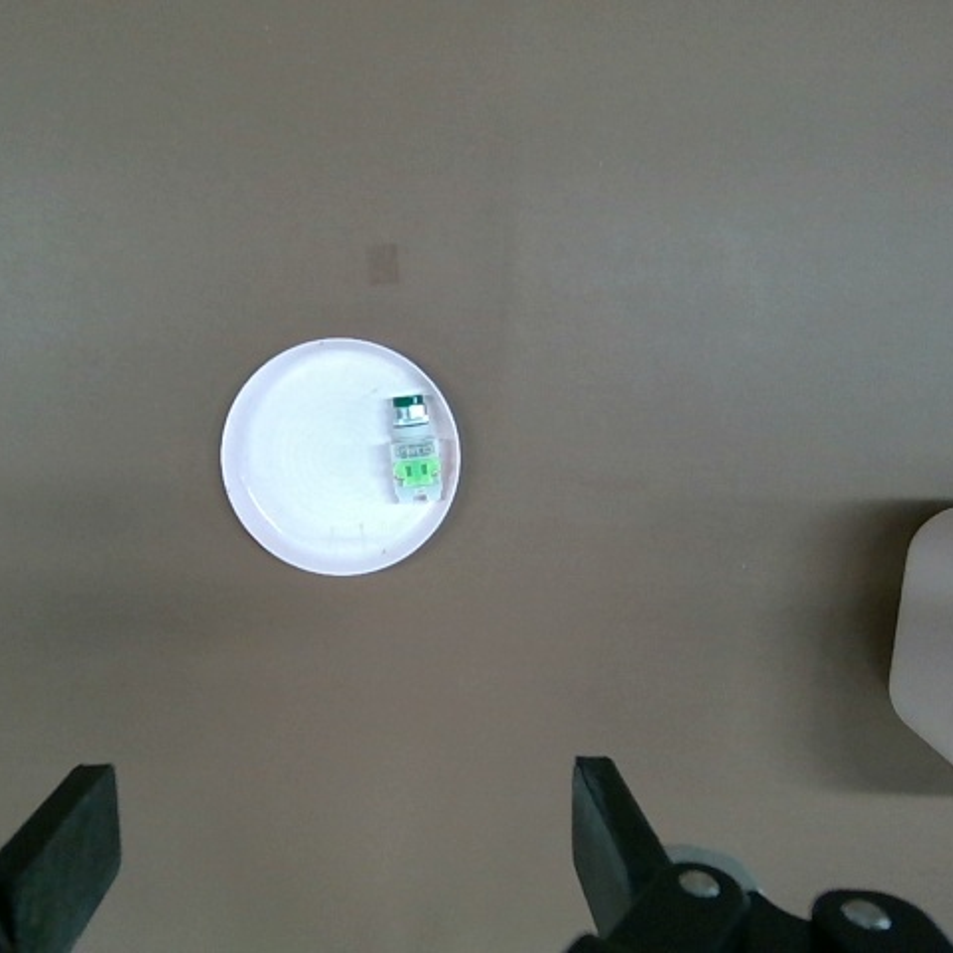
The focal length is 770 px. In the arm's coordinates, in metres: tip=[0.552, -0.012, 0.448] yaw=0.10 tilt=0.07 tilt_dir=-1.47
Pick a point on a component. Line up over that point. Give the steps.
Component: at (409, 447)
Where the gripper would land: (386, 471)
Error right in the picture ~ 0.018 m
Error up in the picture ~ 0.022 m
Picture right, in the arm's axes = (cos(yaw), sin(yaw)) = (cos(0.10), sin(0.10)) = (0.995, 0.100)
Picture up, in the arm's axes = (-sin(yaw), cos(yaw)) = (-0.100, 0.995)
Move = error right * picture right + error up * picture up = 0.018 * (0.995, 0.100) + 0.022 * (-0.100, 0.995) = (0.016, 0.024) m
New position = tip + move = (0.552, -0.012) + (0.016, 0.024) = (0.568, 0.012) m
Length of the move = sqrt(0.016**2 + 0.024**2) = 0.029 m
Lined up to begin with (within 0.02 m)? 0.029 >= 0.02, so no
